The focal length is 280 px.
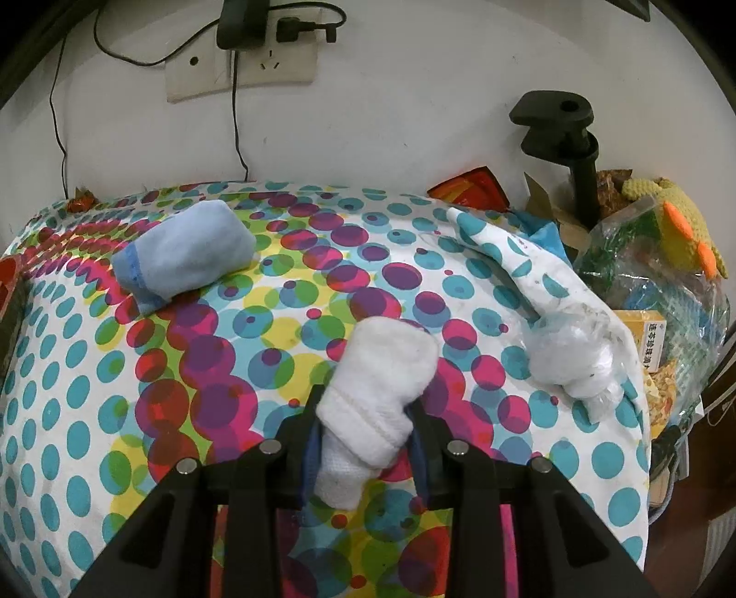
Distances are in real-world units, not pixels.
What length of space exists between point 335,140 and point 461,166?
0.445 feet

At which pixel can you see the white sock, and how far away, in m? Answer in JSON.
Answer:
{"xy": [381, 381], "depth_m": 0.091}

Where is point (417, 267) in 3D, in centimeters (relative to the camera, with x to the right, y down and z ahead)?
(4.0, -3.7, 20.1)

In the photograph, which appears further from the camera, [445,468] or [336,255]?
[336,255]

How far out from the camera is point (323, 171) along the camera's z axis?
271mm

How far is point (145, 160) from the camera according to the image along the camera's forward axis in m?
0.24

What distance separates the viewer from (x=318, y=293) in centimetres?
17.5

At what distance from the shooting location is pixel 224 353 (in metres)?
0.14

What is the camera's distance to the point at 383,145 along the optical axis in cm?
24.8

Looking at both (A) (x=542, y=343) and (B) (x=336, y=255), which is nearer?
(A) (x=542, y=343)

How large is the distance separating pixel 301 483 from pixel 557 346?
0.14 meters

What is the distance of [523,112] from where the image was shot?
0.17 metres

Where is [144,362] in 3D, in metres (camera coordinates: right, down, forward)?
(-0.128, 0.026, 0.128)

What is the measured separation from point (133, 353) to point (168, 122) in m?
0.27

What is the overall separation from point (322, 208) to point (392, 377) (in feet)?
0.67

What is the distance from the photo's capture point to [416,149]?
24.9cm

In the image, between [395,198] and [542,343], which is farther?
[395,198]

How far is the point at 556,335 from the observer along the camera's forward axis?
12.7 centimetres

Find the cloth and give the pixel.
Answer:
(92,413)
